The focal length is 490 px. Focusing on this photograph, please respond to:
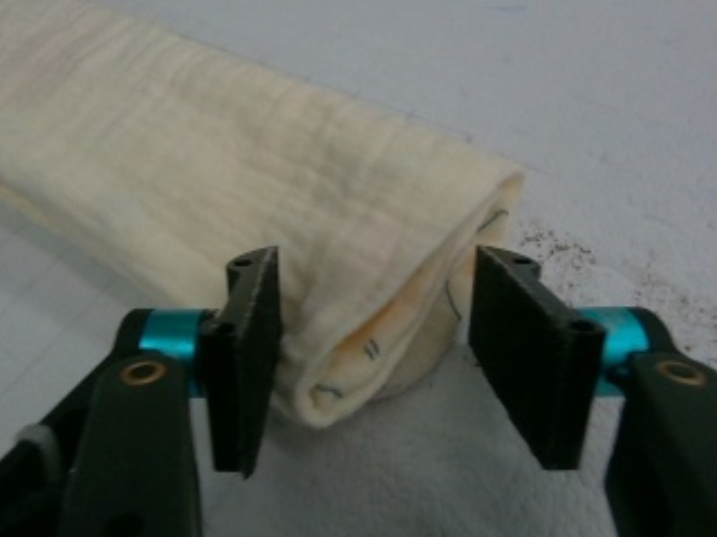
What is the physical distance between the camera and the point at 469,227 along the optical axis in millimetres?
93

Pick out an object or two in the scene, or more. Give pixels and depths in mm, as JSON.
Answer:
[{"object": "cloth", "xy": [191, 146], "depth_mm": 112}]

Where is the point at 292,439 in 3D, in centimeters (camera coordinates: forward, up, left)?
(10.1, -3.6, 1.4)

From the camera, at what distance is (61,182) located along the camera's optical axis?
11.4 centimetres

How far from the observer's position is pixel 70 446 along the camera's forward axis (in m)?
0.061

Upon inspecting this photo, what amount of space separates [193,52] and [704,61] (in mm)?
152

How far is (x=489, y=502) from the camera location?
0.094 metres

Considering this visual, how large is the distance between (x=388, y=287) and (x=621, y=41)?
133mm

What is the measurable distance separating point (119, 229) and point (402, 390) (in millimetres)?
69

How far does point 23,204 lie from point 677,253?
0.169 m

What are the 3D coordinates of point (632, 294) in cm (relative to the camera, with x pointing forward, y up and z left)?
(11.5, -0.6, -6.2)

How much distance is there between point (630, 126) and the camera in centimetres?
14.1

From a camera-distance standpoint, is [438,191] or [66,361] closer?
[438,191]

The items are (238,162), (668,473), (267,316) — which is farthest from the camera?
(238,162)

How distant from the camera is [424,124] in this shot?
14.7cm

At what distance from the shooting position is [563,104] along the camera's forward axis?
147mm

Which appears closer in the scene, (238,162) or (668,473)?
(668,473)

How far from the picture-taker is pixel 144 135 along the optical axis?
0.117m
